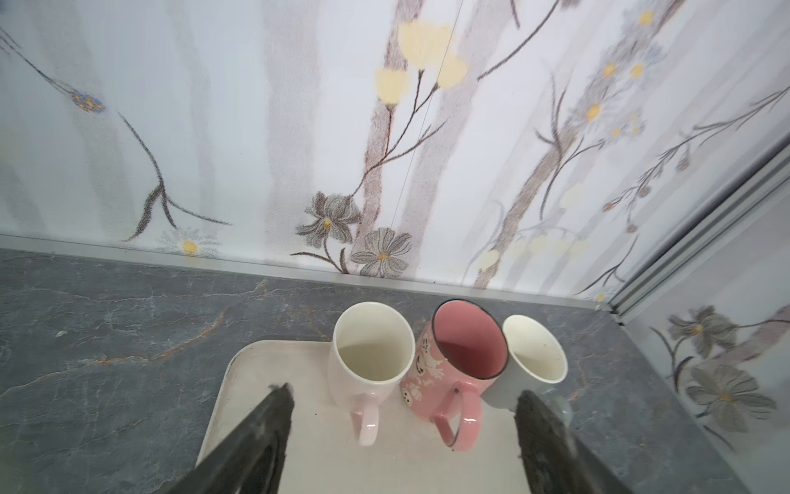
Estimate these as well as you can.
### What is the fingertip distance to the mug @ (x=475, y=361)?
About 25.1 centimetres.

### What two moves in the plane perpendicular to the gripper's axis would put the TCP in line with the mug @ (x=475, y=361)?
8.5 centimetres right and 16.8 centimetres down.

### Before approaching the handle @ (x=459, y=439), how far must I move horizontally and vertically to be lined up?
4.9 centimetres right and 15.8 centimetres down.

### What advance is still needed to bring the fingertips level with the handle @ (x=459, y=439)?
About 7.9 centimetres.

